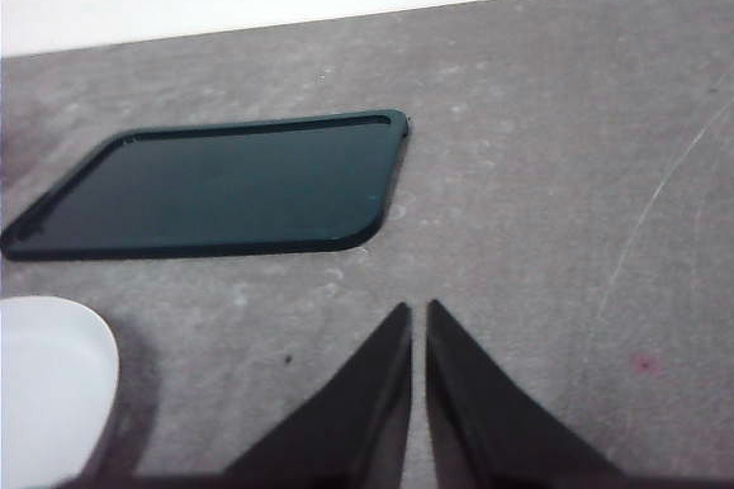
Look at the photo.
Seen from the gripper's frame, the fingertips reach the grey round plate seen at (51, 388) by moving 17.5 centimetres left, 11.9 centimetres down and 11.6 centimetres forward.
Ignoring sideways offset, the flat black tray seen at (216, 185) is ahead of the fingertips along the approach axis by 28.0 centimetres.
The off-center distance of the flat black tray seen at (216, 185) from the gripper centerline is 14.4 centimetres left.
